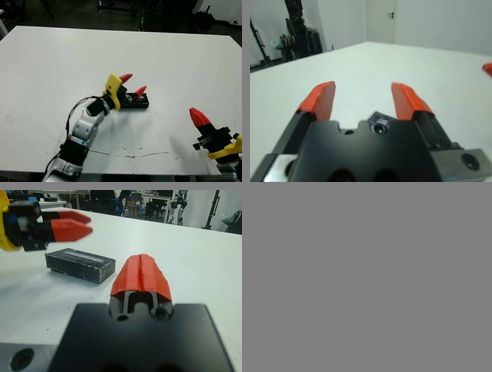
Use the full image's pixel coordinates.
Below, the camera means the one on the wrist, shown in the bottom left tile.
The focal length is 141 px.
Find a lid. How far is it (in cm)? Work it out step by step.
Pixel: (80, 265)
Opposite edges: (45, 256), (112, 272)
Size in the image = √((112 - 45)² + (272 - 256)²) = 69 px
Physical size ≈ 12.1 cm
Depth = focal length × physical size / size in the image = 141 × 12.1 / 69 = 24.7 cm
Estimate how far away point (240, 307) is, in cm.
21.1
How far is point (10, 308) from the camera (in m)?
0.18
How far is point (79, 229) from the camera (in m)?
0.20
